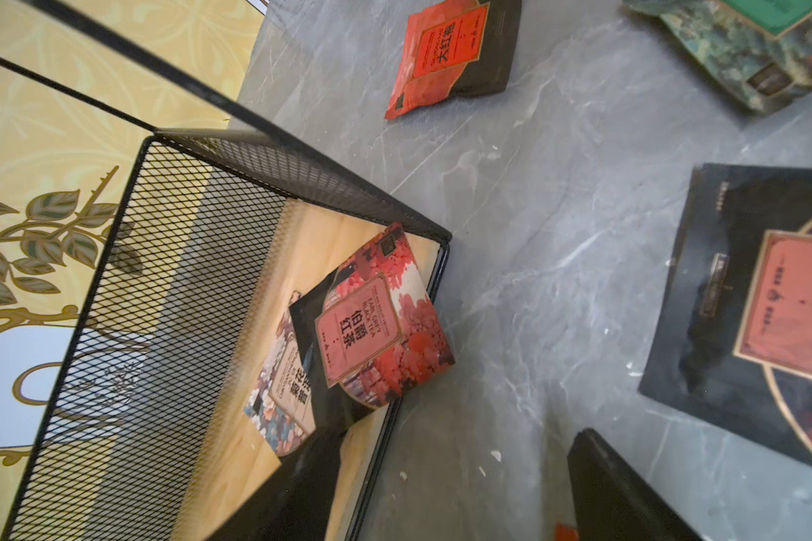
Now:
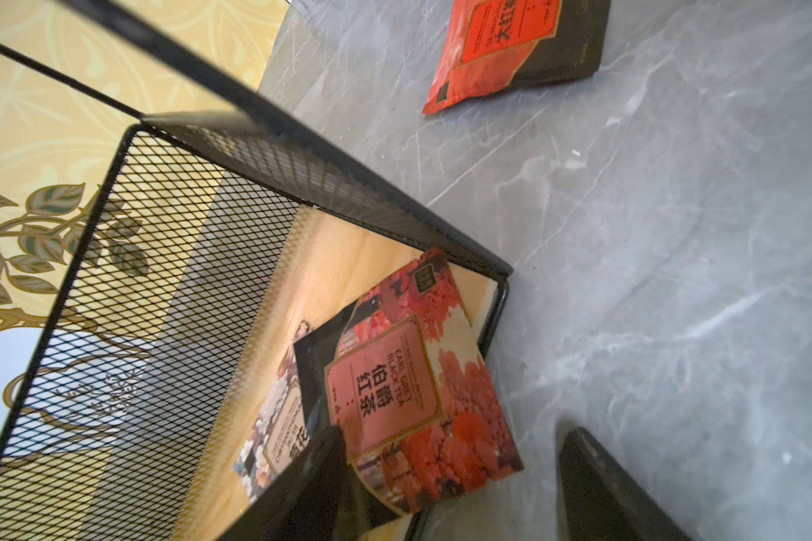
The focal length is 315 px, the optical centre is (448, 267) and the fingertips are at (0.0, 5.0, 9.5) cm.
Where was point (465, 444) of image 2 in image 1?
[417, 353]
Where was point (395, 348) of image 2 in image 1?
[368, 298]
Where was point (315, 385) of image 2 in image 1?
[308, 335]
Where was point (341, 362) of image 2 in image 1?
[328, 313]
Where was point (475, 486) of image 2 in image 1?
[424, 379]
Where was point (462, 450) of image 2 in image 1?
[415, 357]
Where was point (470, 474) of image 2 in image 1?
[420, 372]
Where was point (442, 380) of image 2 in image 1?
[401, 314]
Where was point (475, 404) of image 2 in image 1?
[424, 326]
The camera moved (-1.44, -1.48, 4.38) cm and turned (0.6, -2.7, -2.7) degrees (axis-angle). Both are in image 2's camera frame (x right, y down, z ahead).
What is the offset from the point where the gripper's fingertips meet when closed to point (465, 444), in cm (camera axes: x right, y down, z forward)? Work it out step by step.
Same point in image 1: (417, 353)
Lens distortion: small
Without the rotation = (417, 353) rotated by (-0.6, 2.7, 2.7) degrees = (428, 355)
Shift in y = 355 - 444 = -89 px
Pixels from centre = 355 - 267 = 88 px
Depth = (focal length * move down - pixels from centre * move ahead) / shift = (315 * (-1.48) - 88 * 4.38) / (-89) = (-466.2 - 385.44) / (-89) = -851.64 / (-89) = 9.6 cm
Right of the camera: about 0.5 cm
Down from the camera: about 5.1 cm
From the fingertips = (right, down, depth) - fingertips = (0.5, 5.1, 9.6) - (0.0, 5.0, 9.5) = (0.5, 0.1, 0.1) cm
If I closed now, would that point be between the fingertips? yes
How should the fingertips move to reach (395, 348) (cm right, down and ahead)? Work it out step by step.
Same point in image 1: (368, 298)
Lens distortion: small
Without the rotation = (368, 298) rotated by (-0.6, 2.7, 2.7) degrees = (382, 298)
Shift in y = 298 - 348 = -50 px
Pixels from centre = 298 - 267 = 31 px
Depth = (focal length * move down - pixels from centre * move ahead) / shift = (315 * (-1.48) - 31 * 4.38) / (-50) = (-466.2 - 135.78) / (-50) = -601.98 / (-50) = 12.0 cm
Right of the camera: about -2.0 cm
Down from the camera: about 2.9 cm
From the fingertips = (right, down, depth) - fingertips = (-2.0, 2.9, 12.0) - (0.0, 5.0, 9.5) = (-2.0, -2.1, 2.5) cm
If I closed now, would that point be between the fingertips? no
